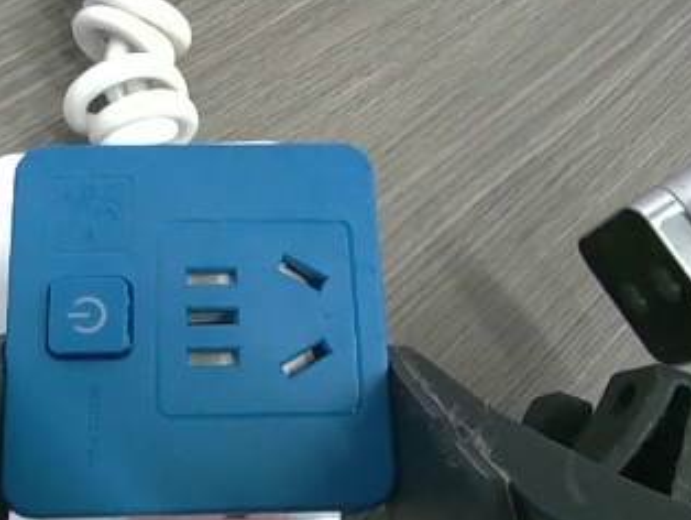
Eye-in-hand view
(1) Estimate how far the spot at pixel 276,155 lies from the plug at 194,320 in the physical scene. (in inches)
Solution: 1.2 inches.
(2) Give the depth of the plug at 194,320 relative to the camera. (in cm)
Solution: 13.3 centimeters.
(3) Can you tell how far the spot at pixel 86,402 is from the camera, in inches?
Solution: 5.0 inches.
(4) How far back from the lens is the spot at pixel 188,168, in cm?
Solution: 13.9 centimeters.
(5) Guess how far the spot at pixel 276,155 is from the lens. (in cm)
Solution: 14.3 centimeters.
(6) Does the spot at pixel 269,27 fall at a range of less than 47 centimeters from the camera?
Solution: Yes.
